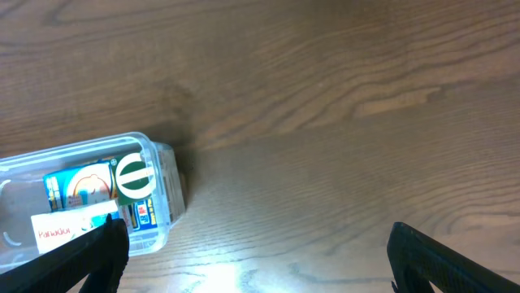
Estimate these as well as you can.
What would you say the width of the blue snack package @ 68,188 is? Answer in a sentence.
My estimate is 49 millimetres.
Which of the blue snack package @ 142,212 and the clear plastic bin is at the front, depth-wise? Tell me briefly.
The blue snack package.
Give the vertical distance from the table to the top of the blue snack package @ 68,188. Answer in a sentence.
It reaches 61 millimetres.
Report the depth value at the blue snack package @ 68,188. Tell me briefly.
337 millimetres.
